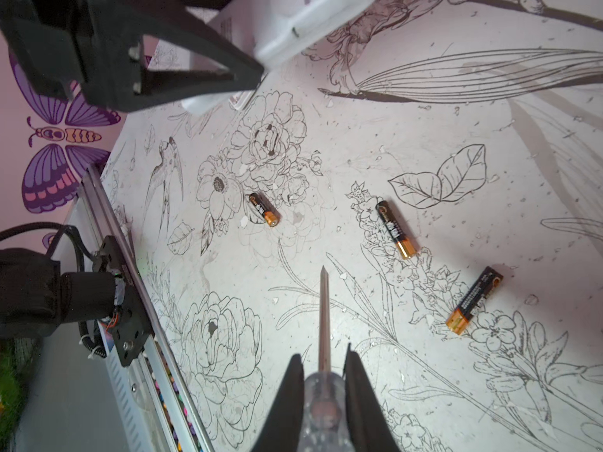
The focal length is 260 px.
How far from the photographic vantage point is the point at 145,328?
36.5 centimetres

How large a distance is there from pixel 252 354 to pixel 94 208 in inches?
18.60

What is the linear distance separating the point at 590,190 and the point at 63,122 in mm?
742

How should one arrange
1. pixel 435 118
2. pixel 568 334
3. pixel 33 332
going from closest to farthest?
pixel 568 334 < pixel 435 118 < pixel 33 332

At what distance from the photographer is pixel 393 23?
0.21m

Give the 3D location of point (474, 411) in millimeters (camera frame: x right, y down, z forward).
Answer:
(104, 104, 152)

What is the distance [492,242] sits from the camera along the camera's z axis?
6.11 inches

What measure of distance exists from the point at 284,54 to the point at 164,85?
6.9 cm

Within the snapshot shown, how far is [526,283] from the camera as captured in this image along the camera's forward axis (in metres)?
0.14

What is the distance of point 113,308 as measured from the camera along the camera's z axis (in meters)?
0.40

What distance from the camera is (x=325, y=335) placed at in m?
0.11

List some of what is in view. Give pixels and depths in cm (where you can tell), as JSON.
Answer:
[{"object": "clear-handled screwdriver", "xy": [323, 315]}, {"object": "floral table", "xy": [522, 113], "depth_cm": 15.3}]

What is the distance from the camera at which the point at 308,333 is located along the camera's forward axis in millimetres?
226

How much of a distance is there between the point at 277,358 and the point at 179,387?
6.00 inches

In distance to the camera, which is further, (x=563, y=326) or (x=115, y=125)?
(x=115, y=125)

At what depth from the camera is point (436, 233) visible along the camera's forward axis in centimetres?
17.5

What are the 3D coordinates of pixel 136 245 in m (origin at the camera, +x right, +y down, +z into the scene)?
(-0.252, 0.027, 0.428)

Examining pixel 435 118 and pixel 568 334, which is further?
pixel 435 118
